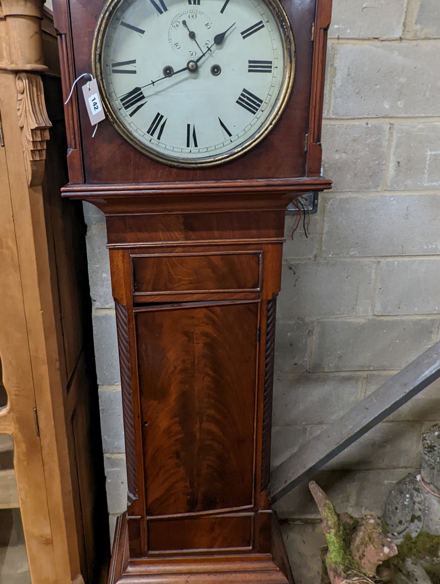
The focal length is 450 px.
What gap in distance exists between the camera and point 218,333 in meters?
0.92

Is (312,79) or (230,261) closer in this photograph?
(312,79)

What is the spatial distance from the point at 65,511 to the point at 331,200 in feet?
3.33

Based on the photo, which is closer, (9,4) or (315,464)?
(9,4)

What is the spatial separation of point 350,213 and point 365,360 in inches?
18.6

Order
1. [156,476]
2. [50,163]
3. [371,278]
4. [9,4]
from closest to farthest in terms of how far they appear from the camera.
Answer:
[9,4]
[50,163]
[156,476]
[371,278]

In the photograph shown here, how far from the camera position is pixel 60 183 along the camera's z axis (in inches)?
37.7

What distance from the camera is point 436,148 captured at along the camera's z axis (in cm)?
123

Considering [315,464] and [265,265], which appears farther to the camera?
[315,464]

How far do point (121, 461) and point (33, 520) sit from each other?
339mm

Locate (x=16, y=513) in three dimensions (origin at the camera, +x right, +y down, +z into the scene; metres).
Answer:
(-0.48, 0.51, 1.09)

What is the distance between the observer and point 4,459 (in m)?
1.05

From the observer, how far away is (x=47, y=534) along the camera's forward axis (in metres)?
1.09

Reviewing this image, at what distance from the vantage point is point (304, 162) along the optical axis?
0.79m

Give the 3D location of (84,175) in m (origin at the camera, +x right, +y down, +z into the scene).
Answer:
(-0.24, -0.20, 0.75)

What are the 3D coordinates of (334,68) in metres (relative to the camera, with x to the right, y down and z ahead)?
(0.30, -0.58, 1.12)

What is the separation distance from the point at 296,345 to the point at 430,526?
58 cm

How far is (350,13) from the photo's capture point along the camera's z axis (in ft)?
3.53

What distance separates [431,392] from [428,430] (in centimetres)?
19

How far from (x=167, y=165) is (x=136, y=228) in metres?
0.13

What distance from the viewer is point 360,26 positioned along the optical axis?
109 centimetres

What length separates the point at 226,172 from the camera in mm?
777

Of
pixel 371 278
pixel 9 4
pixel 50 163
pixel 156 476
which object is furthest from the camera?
pixel 371 278
